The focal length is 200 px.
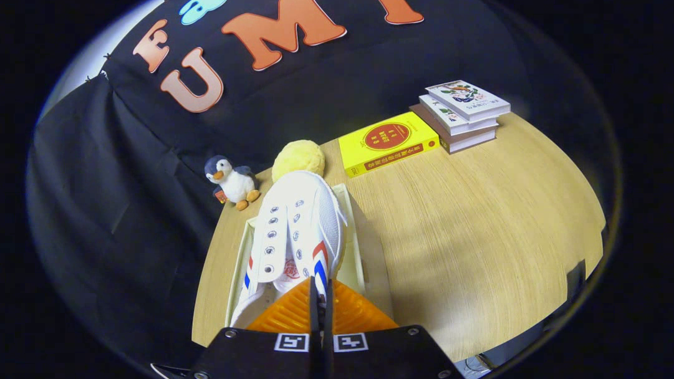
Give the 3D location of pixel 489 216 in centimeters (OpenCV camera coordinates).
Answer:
(29.2, 5.5, 30.9)

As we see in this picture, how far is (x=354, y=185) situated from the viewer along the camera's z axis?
53.3 centimetres

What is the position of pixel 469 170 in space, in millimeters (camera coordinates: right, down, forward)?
(313, -54, 408)

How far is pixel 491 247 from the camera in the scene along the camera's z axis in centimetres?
26.7

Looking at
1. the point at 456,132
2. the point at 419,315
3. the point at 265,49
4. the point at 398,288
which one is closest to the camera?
the point at 419,315

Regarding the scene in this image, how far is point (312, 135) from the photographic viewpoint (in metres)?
0.841

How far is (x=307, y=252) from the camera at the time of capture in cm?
14.1

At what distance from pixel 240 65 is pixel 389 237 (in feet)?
2.722

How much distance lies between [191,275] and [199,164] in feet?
2.261

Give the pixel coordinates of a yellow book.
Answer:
[387, 144]

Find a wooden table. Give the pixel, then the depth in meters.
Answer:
[476, 238], 0.294 meters

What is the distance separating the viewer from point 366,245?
0.813 ft

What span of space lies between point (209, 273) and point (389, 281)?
0.531 m

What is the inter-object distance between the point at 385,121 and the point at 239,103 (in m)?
0.589

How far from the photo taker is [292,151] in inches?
22.11

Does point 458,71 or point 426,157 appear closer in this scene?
point 426,157

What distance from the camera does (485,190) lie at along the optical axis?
35.1 cm

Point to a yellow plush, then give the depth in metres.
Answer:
(298, 158), 0.546 metres

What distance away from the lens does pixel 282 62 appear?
59.6 centimetres

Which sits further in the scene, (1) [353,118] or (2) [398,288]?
(1) [353,118]

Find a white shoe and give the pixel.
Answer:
[295,232]

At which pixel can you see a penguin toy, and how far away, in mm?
(233, 182), 639 mm

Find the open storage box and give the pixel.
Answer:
[356, 257]
